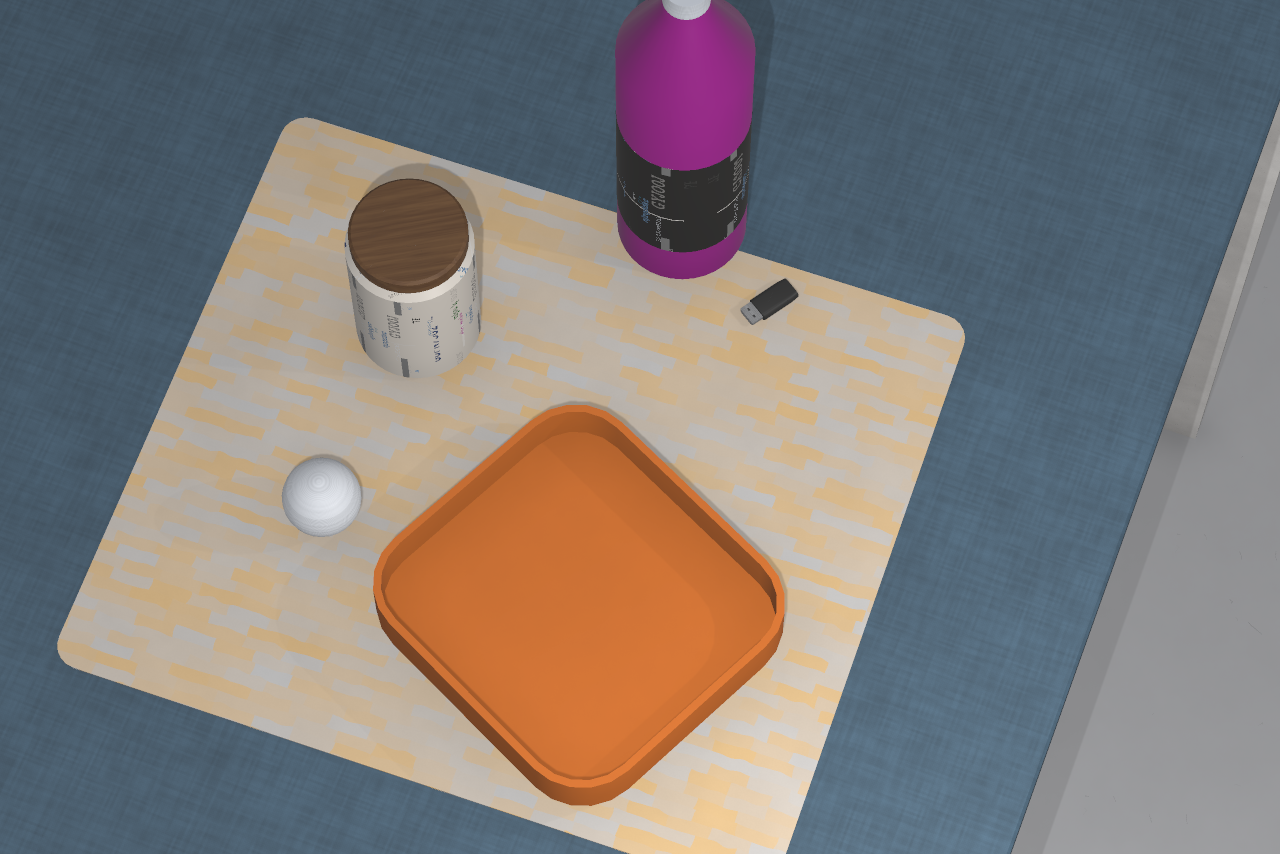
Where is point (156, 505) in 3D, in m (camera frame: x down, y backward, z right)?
(0.052, -2.570, -0.318)

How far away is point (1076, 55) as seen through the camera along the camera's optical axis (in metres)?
2.71

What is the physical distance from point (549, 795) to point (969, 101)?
1.909ft

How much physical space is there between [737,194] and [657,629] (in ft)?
0.96

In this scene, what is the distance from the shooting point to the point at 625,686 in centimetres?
251.5

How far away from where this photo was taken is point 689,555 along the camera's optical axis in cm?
255.2

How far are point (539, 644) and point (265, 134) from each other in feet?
1.39

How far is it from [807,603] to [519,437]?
0.712ft

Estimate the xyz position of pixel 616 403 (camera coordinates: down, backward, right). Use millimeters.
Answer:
(-16, -2601, -16)

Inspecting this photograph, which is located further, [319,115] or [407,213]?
[319,115]

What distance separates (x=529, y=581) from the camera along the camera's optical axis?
8.349 ft

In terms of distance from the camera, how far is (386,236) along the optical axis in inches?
98.29

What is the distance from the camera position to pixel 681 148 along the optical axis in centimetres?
247.2

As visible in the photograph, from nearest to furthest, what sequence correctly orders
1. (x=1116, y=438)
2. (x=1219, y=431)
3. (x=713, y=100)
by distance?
(x=713, y=100), (x=1116, y=438), (x=1219, y=431)

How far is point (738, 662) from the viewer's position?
97.92 inches

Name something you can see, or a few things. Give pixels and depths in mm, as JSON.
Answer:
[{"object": "tray", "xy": [579, 604], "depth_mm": 2538}, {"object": "jar", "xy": [413, 278], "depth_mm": 2484}]

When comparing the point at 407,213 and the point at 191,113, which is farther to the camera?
the point at 191,113

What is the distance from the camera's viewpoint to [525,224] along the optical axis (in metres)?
2.66
